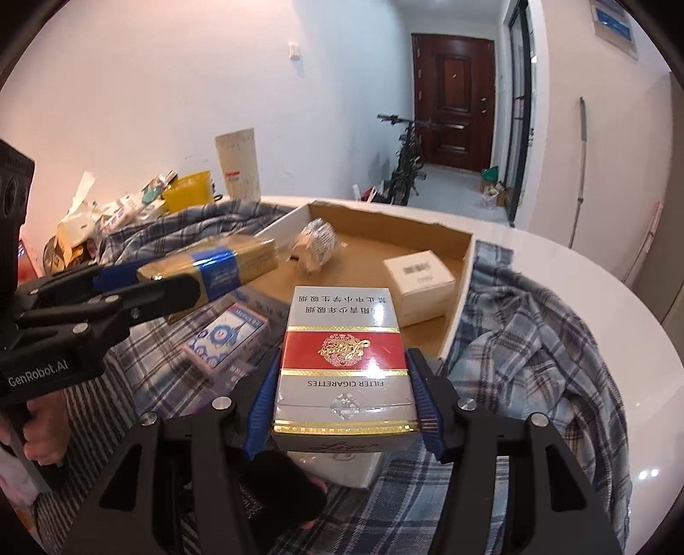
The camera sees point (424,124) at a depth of 158 centimetres.
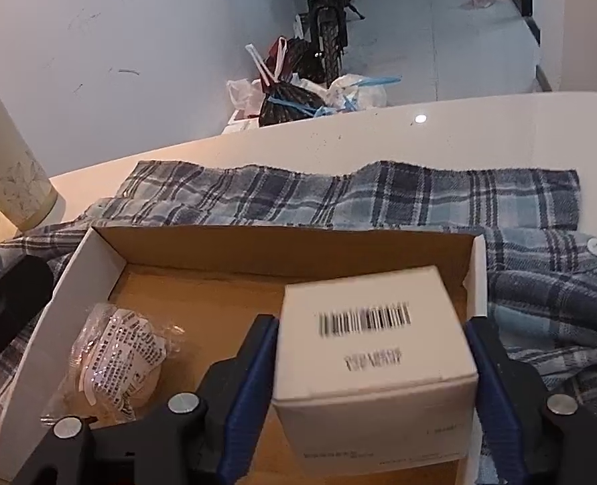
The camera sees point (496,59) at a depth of 161 centimetres.
